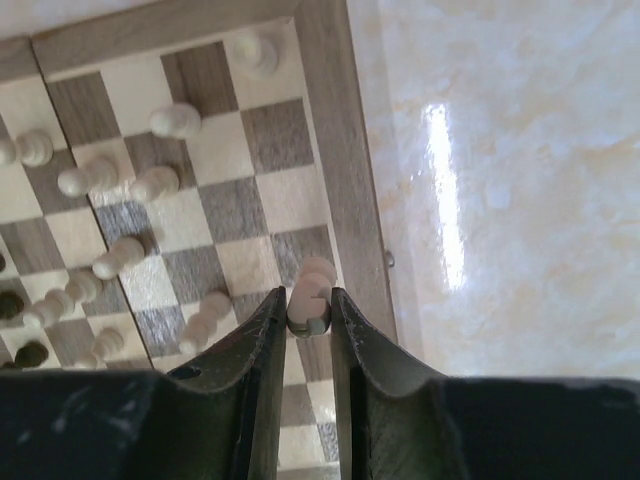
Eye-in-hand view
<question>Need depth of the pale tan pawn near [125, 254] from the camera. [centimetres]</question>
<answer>19.3 cm</answer>
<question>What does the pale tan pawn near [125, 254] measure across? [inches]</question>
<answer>0.5 in</answer>
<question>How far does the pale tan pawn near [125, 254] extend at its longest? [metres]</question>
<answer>0.028 m</answer>
